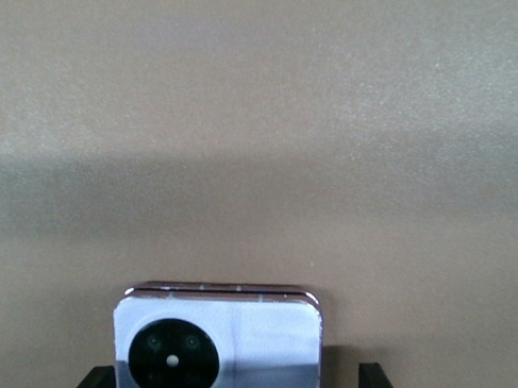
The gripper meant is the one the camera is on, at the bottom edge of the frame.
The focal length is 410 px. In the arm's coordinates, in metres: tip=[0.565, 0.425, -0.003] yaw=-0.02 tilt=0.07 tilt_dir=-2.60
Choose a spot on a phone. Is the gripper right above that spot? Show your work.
Phone: pixel (218, 374)
Going straight down, the gripper lands at: (238, 371)
Error right in the image: about -0.004 m
Error up in the image: about 0.009 m
Image right, in the arm's axes = (cos(yaw), sin(yaw)) = (cos(-0.02), sin(-0.02)) = (1.000, -0.020)
Image up, in the arm's axes = (-sin(yaw), cos(yaw)) = (0.020, 1.000)
Move = error right * image right + error up * image up = -0.004 * (1.000, -0.020) + 0.009 * (0.020, 1.000) = (-0.004, 0.009) m
Target = tip + move = (0.565, 0.425) + (-0.004, 0.009) = (0.561, 0.434) m
Length of the move = sqrt((-0.004)^2 + 0.009^2) = 0.010 m
Lined up (within 0.02 m)? 0.010 < 0.02, so yes
